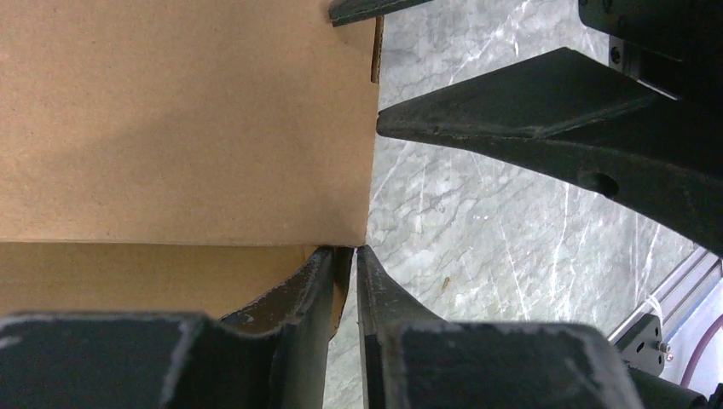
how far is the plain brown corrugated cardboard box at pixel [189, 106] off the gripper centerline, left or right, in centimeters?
4.2 centimeters to the left.
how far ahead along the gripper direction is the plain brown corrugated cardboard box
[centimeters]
0.6 centimeters.
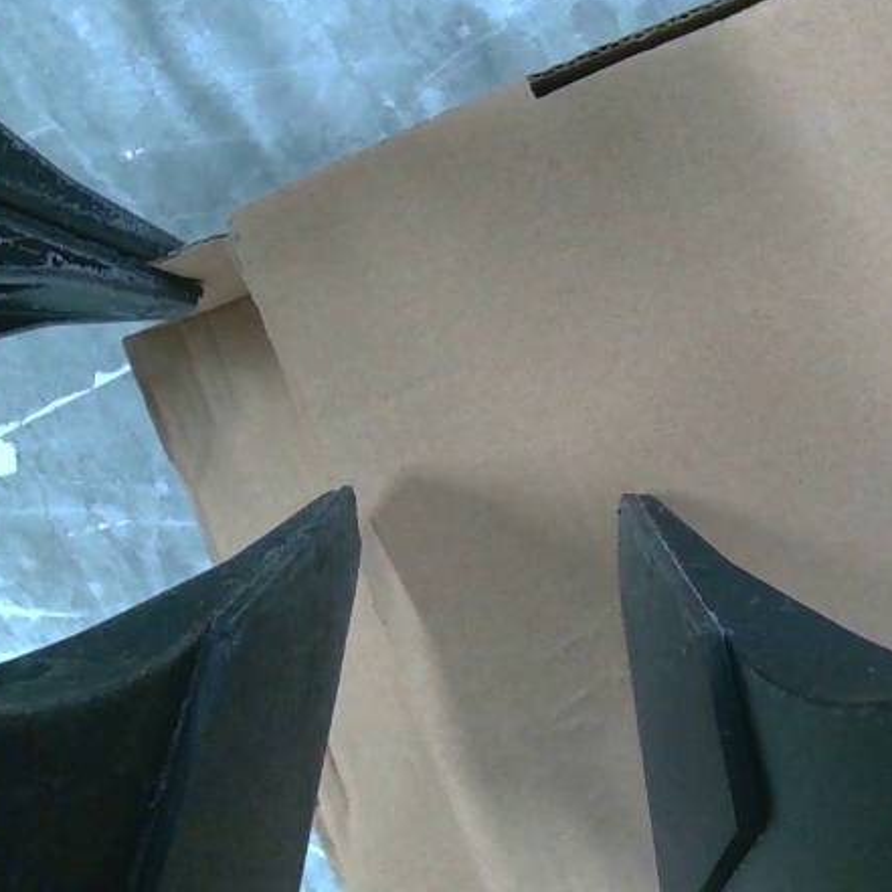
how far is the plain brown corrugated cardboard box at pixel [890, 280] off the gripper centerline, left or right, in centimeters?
6.3 centimeters to the right.
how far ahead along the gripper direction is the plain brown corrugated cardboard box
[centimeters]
2.1 centimeters.
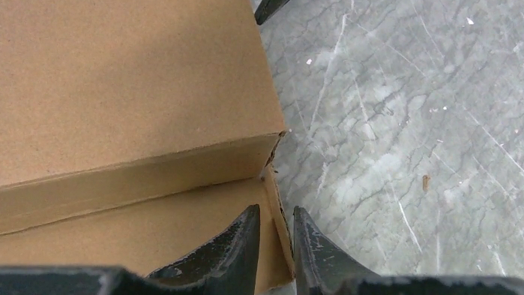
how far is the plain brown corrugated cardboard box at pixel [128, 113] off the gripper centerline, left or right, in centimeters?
5.0 centimeters to the left.
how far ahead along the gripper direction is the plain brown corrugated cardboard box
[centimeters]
0.6 centimeters.
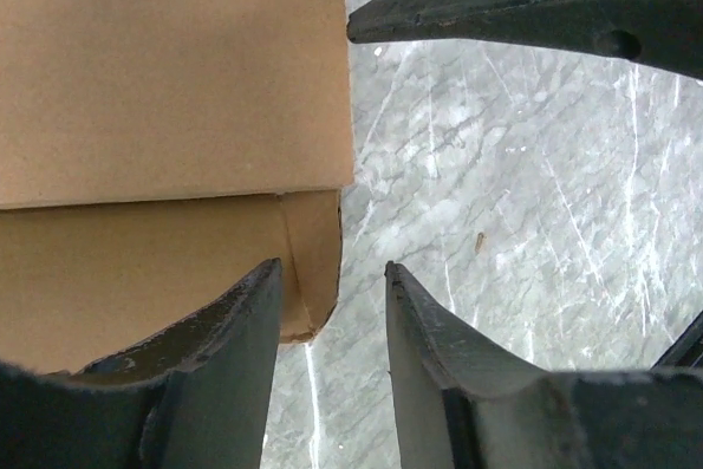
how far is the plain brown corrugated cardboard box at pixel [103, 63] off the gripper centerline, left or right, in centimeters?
5.0 centimeters to the left.
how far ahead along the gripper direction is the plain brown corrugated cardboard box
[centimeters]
1.6 centimeters.
